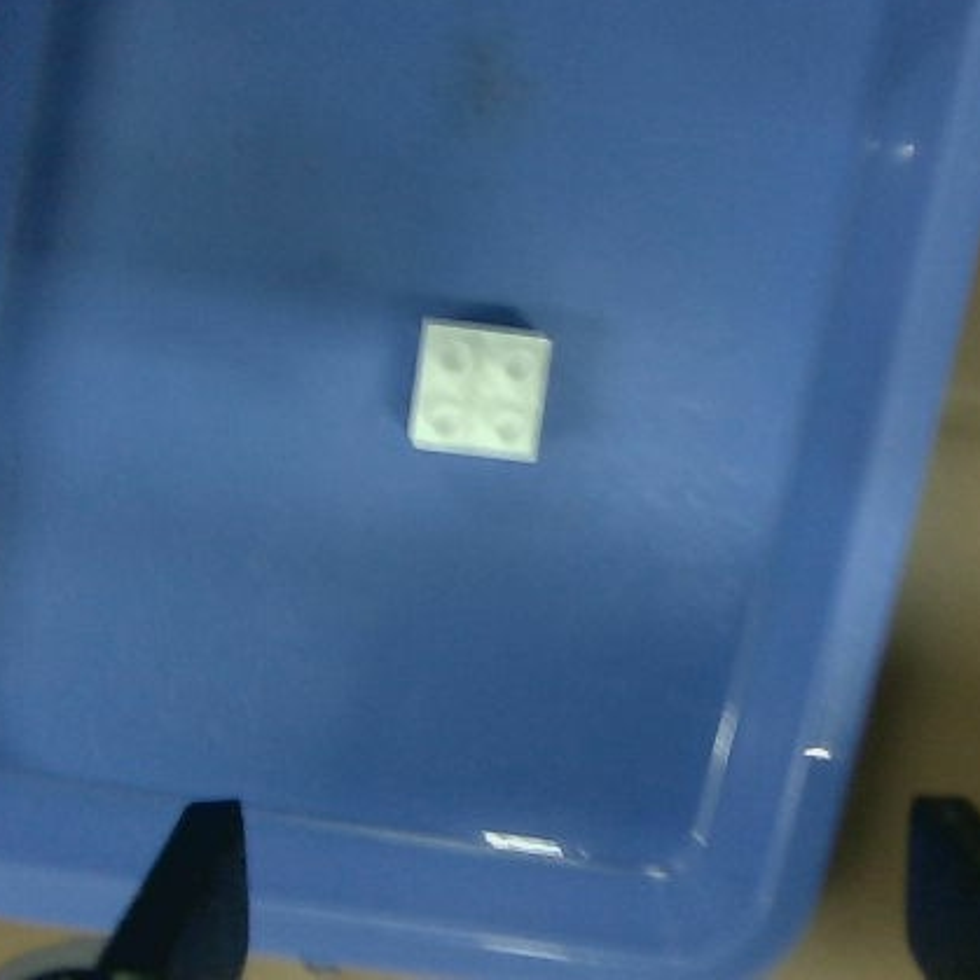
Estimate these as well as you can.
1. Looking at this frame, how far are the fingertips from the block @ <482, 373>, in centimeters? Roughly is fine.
Roughly 14 centimeters
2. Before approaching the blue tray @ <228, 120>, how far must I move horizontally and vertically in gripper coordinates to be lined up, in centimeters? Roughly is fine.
Left 8 centimeters, up 12 centimeters
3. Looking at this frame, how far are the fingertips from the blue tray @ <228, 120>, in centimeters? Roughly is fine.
Roughly 20 centimeters
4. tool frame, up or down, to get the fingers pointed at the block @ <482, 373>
Up
